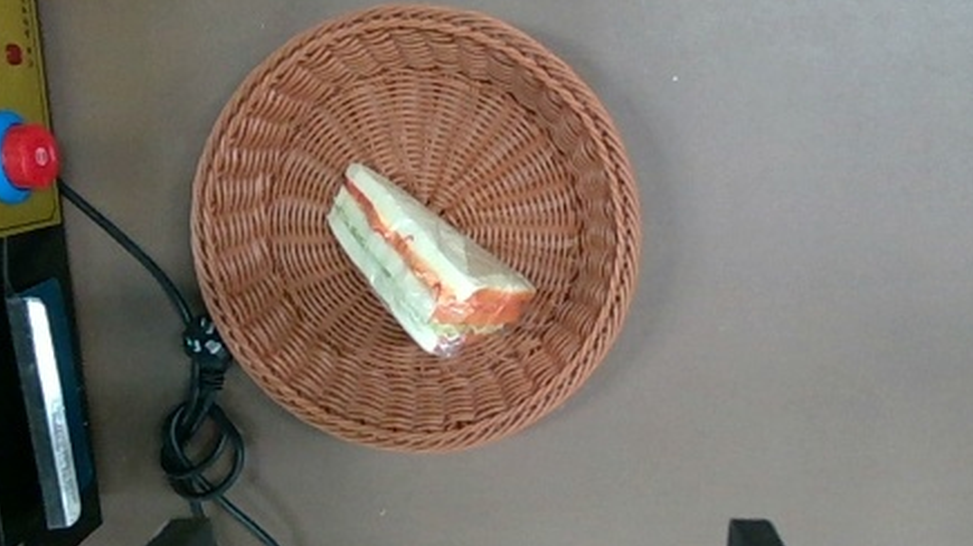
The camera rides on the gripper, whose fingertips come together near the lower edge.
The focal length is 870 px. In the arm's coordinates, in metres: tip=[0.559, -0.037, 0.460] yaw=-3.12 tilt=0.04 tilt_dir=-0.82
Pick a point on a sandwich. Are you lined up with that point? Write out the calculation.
Sandwich: at (428, 260)
Spot straight below the gripper: (539, 244)
Offset right in the picture ≈ -0.063 m
Offset up in the picture ≈ 0.002 m
Picture right, in the arm's axes = (cos(yaw), sin(yaw)) = (cos(-3.12), sin(-3.12)) = (-1.000, -0.022)
Picture up, in the arm's axes = (-sin(yaw), cos(yaw)) = (0.022, -1.000)
Move = offset right × picture right + offset up × picture up = -0.063 × (-1.000, -0.022) + 0.002 × (0.022, -1.000) = (0.063, -0.001) m
Goal = tip + move = (0.559, -0.037) + (0.063, -0.001) = (0.622, -0.038) m
Distance to move = √(0.063² + (-0.001)²) = 0.063 m
Lined up (within 0.02 m)? 0.063 ≥ 0.02, so no
